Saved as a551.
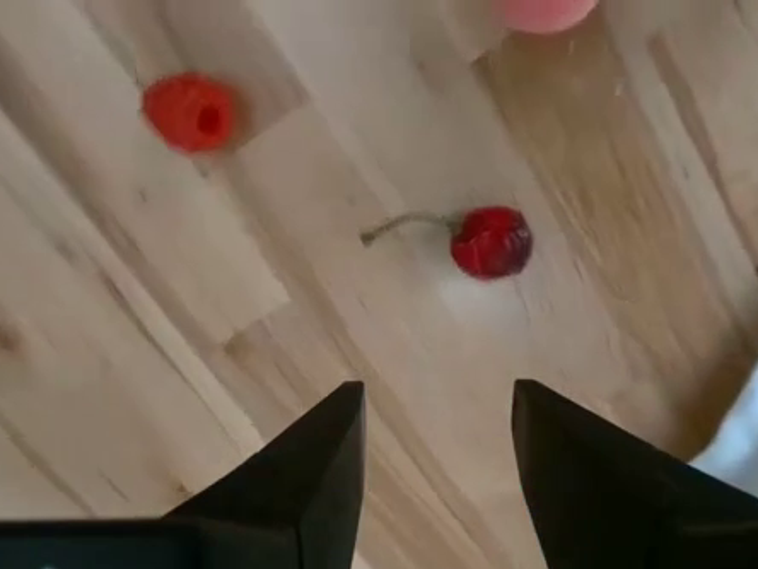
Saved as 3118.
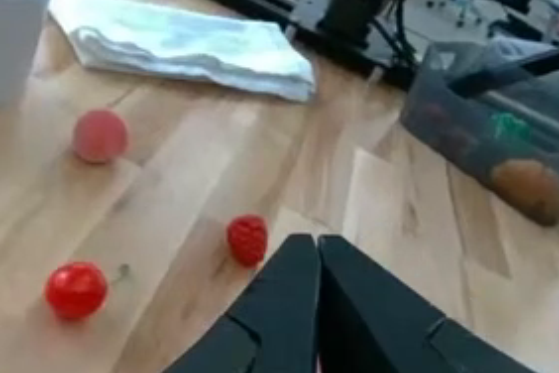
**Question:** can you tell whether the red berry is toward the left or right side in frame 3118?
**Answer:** left

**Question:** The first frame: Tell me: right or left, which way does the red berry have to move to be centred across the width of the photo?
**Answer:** right

